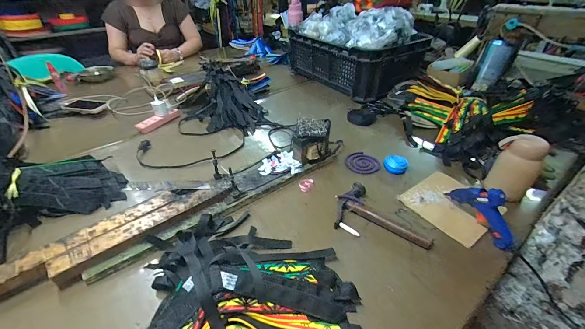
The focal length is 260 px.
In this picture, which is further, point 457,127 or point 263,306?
point 457,127

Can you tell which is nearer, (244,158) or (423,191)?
(423,191)

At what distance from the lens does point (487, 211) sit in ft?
1.617

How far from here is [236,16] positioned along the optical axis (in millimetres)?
2219

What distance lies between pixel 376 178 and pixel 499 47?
0.864 m

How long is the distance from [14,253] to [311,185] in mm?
587

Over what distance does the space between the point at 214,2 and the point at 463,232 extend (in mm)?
2264

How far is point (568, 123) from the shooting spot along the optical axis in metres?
0.809

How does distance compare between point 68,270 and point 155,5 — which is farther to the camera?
point 155,5

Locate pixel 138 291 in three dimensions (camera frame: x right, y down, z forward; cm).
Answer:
(-24.9, 20.6, 43.0)

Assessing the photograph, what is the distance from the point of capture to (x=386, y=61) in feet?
3.176

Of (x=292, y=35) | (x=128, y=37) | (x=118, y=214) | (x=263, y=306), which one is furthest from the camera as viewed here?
(x=128, y=37)

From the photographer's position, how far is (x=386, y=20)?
0.904 meters

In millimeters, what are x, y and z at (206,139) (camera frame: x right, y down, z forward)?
(-260, -76, 802)

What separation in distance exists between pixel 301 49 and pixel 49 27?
2.117 meters

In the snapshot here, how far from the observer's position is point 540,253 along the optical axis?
50.2cm

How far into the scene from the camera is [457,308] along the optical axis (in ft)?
1.334

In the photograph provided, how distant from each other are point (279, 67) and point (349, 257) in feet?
4.350

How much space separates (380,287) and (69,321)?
1.598ft

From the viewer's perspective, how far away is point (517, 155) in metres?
0.543

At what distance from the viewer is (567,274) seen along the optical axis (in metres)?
0.428

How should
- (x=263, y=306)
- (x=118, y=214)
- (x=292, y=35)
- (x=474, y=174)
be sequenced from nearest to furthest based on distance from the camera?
(x=263, y=306), (x=118, y=214), (x=474, y=174), (x=292, y=35)

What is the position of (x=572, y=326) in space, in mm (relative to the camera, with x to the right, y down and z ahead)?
(478, 275, 451)
